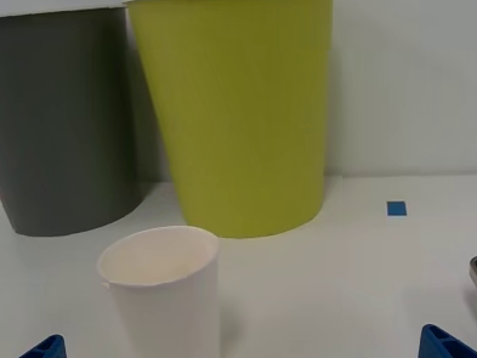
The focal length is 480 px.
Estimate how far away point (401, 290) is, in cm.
36.3
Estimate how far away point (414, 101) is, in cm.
55.4
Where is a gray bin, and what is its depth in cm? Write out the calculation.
Position in the image: (51, 117)
Edge pixels: (36, 15), (55, 234)
Size in the image = sqrt((55 - 36)**2 + (234 - 15)**2) = 220 px
True size ~ 22.5 cm
Depth = focal length * true size / size in the image = 480 * 22.5 / 220 = 49.1 cm
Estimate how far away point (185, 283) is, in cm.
25.5
